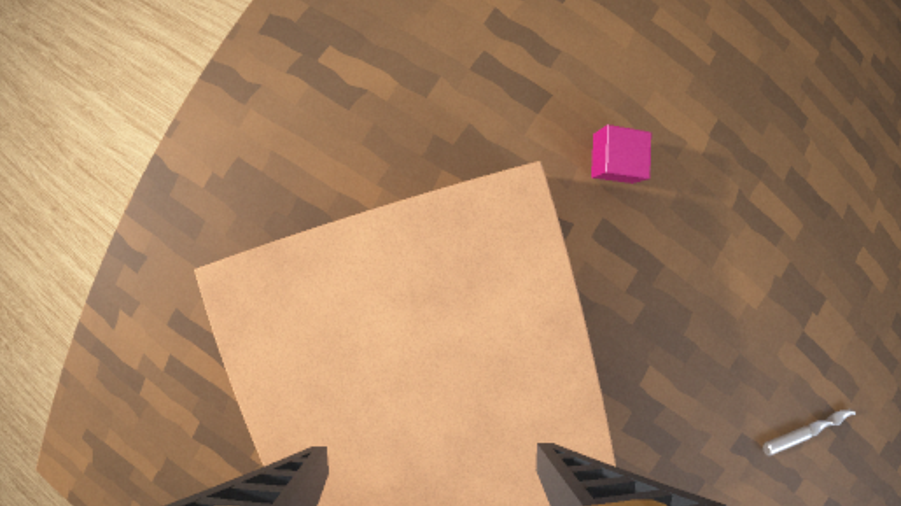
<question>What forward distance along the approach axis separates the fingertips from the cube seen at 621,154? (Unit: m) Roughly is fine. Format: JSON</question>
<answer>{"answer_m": 0.10}</answer>
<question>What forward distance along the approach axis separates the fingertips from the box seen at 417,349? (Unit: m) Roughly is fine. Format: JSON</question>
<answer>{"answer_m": 0.09}</answer>
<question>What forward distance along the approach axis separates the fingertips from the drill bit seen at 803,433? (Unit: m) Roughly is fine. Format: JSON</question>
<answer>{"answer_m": 0.12}</answer>
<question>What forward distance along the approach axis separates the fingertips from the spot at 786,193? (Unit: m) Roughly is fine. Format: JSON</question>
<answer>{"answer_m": 0.13}</answer>
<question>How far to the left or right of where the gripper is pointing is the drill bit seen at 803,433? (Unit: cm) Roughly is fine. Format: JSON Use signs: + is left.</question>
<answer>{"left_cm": -26}</answer>
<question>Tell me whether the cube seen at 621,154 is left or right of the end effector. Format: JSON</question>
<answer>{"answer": "right"}</answer>
